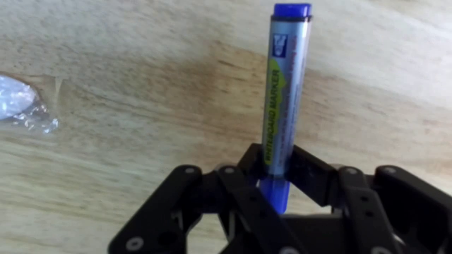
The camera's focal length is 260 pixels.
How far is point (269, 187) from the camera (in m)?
0.103
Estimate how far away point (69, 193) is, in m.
0.201
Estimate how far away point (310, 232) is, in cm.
8.9
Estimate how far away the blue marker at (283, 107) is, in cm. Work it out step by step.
Physical size: about 1.7 cm
Edge pixels: (264, 105), (298, 109)
Size in the image = sqrt((298 - 264)^2 + (109 - 105)^2) = 34 px
Depth = focal length * physical size / size in the image = 260 * 1.7 / 34 = 13.0 cm
